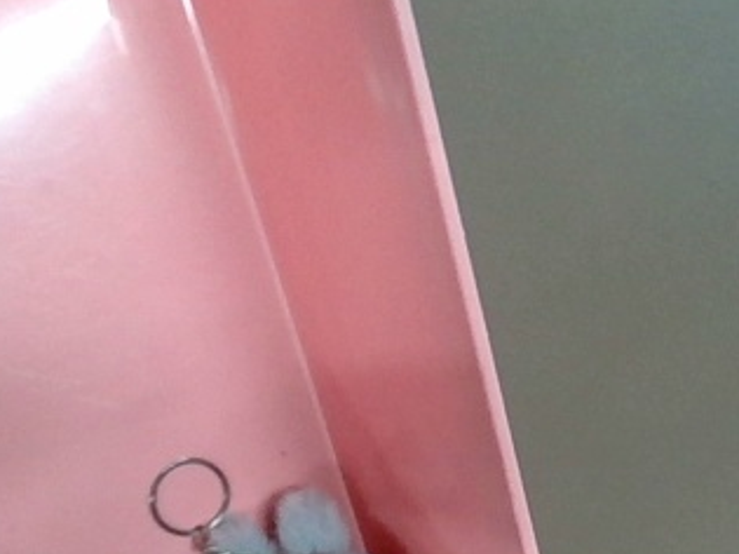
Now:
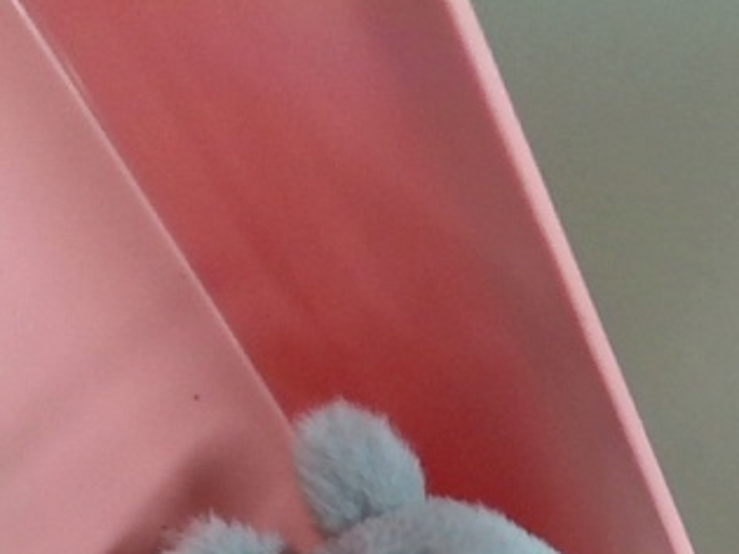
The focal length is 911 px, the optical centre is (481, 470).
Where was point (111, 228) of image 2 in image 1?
[248, 317]
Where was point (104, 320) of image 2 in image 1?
[224, 376]
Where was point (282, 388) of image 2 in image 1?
[335, 454]
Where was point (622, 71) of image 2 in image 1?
[705, 272]
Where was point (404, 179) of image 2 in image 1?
[421, 358]
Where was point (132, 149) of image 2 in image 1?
[278, 269]
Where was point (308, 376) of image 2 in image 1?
[352, 453]
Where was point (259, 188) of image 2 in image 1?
[343, 325]
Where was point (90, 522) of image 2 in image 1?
[172, 508]
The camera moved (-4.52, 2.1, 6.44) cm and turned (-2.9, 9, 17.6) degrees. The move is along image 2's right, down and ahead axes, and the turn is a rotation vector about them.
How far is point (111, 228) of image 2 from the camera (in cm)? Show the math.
In image 1: (248, 317)
Lens distortion: small
With the camera's turn undone = (248, 317) rotated by (2.9, -9, -17.6) degrees = (41, 365)
Shift in y = 365 - 228 = 137 px
Pixels from centre = 365 - 470 = -105 px
Depth = (focal length * move down - pixels from centre * move ahead) / shift = (911 * 2.1 - (-105) * 6.44) / 137 = (1913.1 - (-676.2)) / 137 = 2589.3 / 137 = 18.9 cm
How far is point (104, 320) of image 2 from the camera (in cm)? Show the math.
In image 1: (224, 376)
Lens distortion: small
With the camera's turn undone = (224, 376) rotated by (2.9, -9, -17.6) degrees = (36, 433)
Shift in y = 433 - 320 = 113 px
Pixels from centre = 433 - 470 = -37 px
Depth = (focal length * move down - pixels from centre * move ahead) / shift = (911 * 2.1 - (-37) * 6.44) / 113 = (1913.1 - (-238.28)) / 113 = 2151.38 / 113 = 19.0 cm
